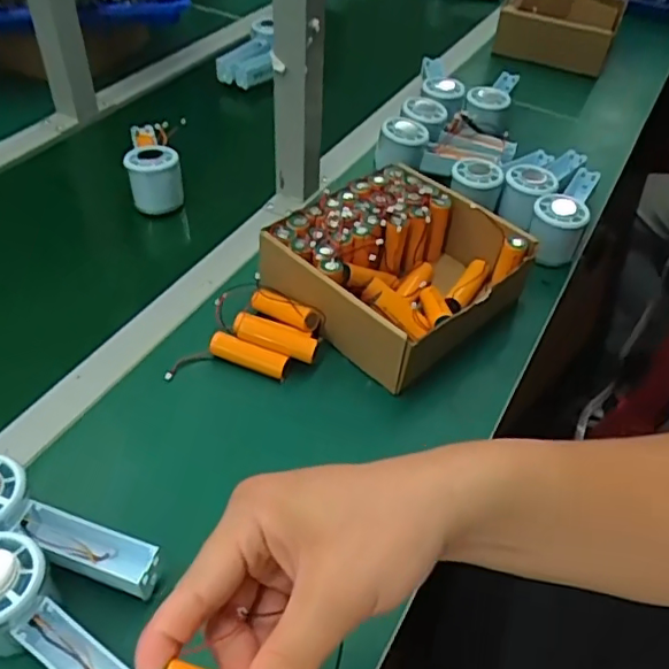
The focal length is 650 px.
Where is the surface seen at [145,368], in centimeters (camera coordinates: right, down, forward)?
(-16.4, 2.9, 56.6)

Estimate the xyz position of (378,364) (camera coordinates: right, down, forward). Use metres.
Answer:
(0.038, 0.026, 0.560)

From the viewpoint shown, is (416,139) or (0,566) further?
(416,139)

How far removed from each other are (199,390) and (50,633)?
22.2cm

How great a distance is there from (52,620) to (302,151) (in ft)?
1.648

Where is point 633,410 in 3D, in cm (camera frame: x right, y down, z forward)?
(68.1, 17.4, 147.9)

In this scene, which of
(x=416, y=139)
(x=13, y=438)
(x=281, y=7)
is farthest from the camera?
(x=416, y=139)

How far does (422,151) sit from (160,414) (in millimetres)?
448

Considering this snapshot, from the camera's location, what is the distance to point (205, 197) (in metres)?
0.789

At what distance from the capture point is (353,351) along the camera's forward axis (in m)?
0.577

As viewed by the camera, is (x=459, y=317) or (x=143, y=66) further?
(x=143, y=66)

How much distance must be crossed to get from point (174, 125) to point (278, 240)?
0.282 metres

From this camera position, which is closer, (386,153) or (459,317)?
(459,317)

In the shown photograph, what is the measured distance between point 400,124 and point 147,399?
1.486ft

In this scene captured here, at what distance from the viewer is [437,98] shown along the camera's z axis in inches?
32.81

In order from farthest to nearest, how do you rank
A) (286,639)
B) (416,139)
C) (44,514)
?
(416,139) > (44,514) > (286,639)

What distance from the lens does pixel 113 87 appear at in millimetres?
1020

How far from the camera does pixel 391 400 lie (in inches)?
22.44

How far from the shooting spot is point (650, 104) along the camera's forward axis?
110.0 cm

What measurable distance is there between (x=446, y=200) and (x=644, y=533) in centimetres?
39.4

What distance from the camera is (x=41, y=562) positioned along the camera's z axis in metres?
0.393

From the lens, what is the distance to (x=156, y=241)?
79.6cm

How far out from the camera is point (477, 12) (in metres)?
1.358
